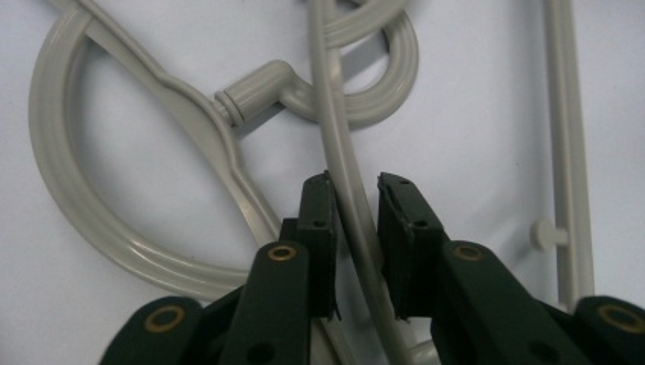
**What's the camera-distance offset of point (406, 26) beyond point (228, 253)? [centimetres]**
Roughly 2.4 centimetres

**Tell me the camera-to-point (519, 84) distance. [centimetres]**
Roughly 13.2 centimetres

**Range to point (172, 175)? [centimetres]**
Roughly 10.8 centimetres

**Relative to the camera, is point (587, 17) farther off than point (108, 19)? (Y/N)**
Y

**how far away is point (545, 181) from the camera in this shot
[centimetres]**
Roughly 12.3 centimetres

